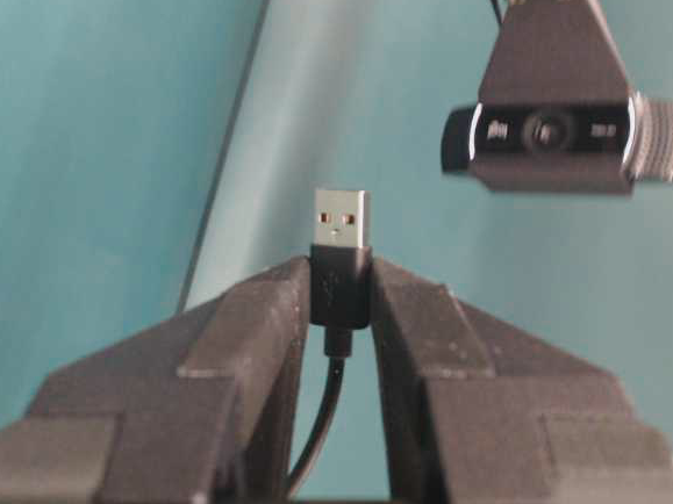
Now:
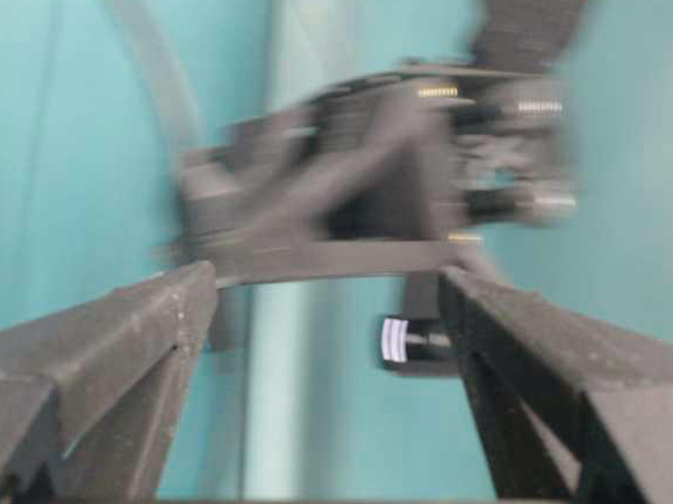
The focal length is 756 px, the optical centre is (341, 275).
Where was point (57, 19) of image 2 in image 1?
out of view
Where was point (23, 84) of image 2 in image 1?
out of view
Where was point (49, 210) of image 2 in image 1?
out of view
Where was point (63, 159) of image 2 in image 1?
out of view
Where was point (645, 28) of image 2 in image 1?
out of view
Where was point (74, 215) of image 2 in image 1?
out of view
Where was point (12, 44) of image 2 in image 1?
out of view
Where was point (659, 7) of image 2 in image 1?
out of view
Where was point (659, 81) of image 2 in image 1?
out of view
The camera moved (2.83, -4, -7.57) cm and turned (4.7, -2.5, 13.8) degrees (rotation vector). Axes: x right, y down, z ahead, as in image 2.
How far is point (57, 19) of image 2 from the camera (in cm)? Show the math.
Same point in image 1: out of view, so can't triangulate
Estimated depth ≈ 35.2 cm
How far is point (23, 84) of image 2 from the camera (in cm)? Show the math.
Same point in image 1: out of view, so can't triangulate
Estimated depth ≈ 34.3 cm
